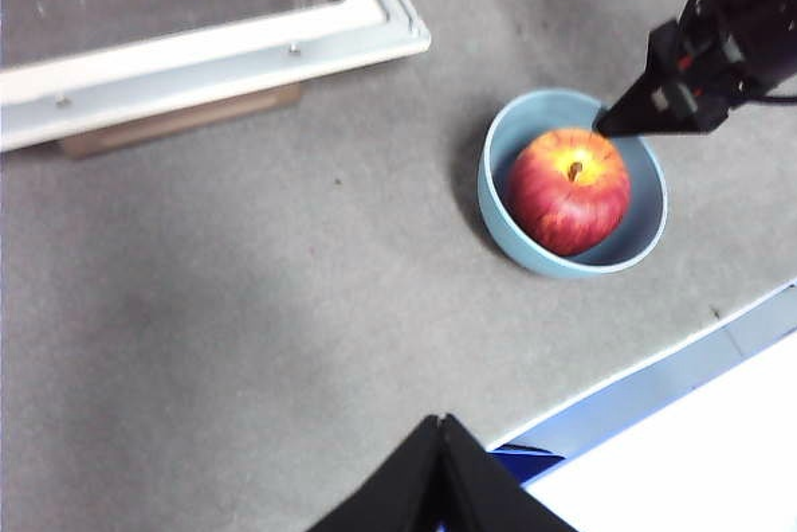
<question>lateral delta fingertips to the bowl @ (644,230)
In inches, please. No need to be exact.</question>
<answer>Roughly 5 in right for the bowl @ (644,230).</answer>
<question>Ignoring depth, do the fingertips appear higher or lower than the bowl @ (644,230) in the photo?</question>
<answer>The fingertips are lower in the photo.</answer>
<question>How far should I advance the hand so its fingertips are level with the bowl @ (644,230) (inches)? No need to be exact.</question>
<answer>The bowl @ (644,230) is 10 in ahead.</answer>
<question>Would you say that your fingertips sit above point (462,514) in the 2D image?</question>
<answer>Yes.</answer>
